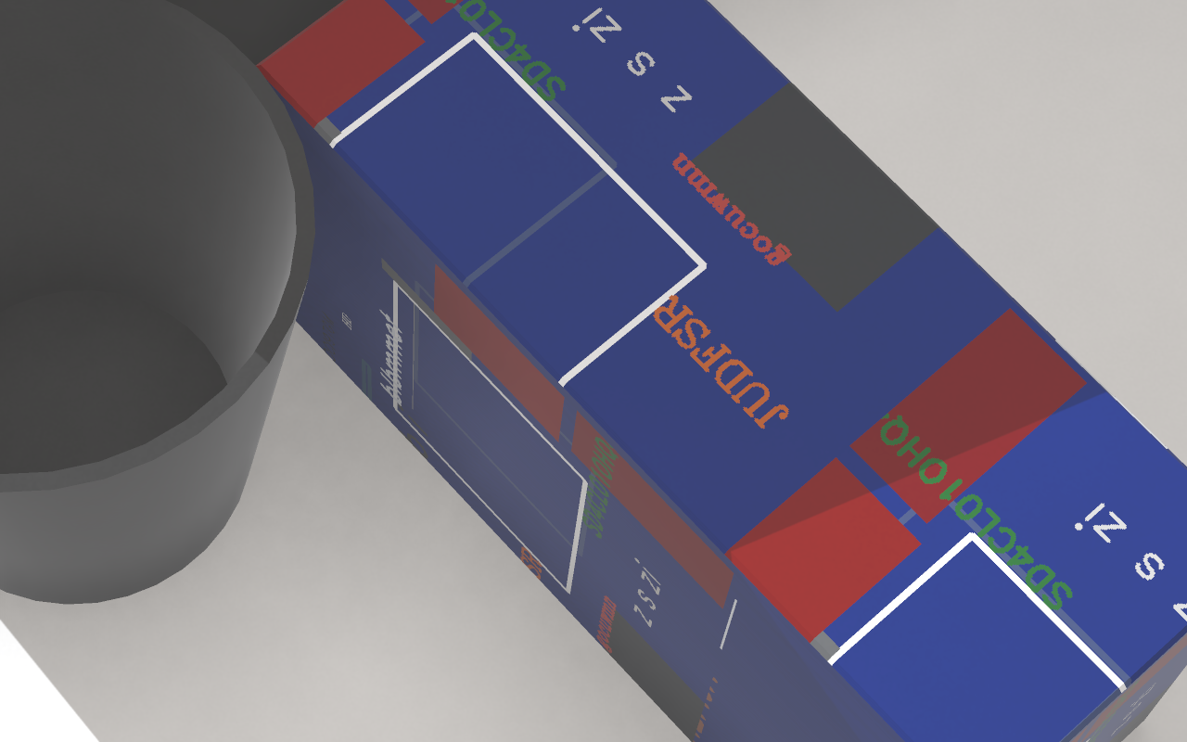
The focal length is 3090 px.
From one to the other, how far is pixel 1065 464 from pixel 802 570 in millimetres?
46

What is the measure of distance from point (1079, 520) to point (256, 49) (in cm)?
19.2

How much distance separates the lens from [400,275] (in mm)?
516

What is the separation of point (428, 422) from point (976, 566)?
0.123m

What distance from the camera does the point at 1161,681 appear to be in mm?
519

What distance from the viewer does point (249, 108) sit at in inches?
19.93

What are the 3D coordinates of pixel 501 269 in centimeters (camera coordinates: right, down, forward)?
(-1.5, -1.6, 49.2)

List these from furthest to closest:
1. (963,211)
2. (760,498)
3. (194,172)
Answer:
1. (963,211)
2. (194,172)
3. (760,498)

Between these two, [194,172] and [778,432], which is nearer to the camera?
[778,432]

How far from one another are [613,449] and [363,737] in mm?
99

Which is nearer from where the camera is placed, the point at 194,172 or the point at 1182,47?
the point at 194,172

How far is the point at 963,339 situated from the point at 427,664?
127mm

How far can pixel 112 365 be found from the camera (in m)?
0.577

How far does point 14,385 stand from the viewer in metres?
0.575

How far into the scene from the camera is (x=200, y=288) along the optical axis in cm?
56.6

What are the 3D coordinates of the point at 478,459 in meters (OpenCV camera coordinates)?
(-0.021, 0.016, 0.550)

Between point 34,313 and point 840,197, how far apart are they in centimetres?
16.6

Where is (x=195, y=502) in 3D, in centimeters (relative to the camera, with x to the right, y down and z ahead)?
(-6.7, 2.2, 52.2)

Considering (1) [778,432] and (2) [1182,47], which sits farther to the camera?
(2) [1182,47]

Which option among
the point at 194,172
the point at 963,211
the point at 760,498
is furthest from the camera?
the point at 963,211

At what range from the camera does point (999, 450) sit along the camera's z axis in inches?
19.11

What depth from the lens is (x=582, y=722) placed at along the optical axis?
0.560m

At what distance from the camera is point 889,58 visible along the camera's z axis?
0.618 m
